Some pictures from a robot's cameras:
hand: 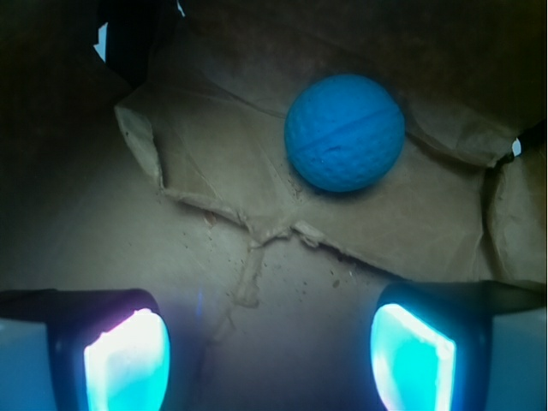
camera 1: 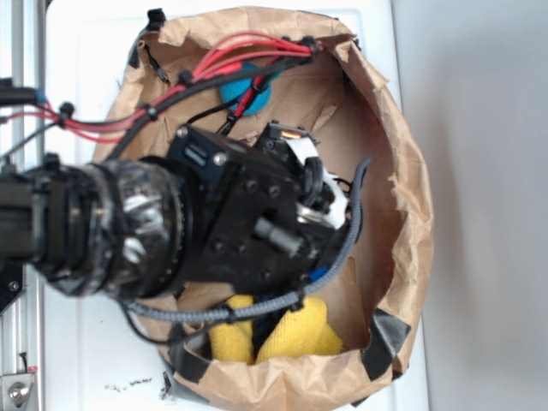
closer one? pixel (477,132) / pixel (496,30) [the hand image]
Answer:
pixel (496,30)
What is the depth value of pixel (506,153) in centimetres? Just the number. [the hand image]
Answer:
10.8
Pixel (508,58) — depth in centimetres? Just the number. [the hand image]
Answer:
8.8
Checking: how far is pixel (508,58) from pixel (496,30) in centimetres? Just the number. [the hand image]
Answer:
1.2
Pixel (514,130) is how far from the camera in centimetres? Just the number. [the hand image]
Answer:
10.5
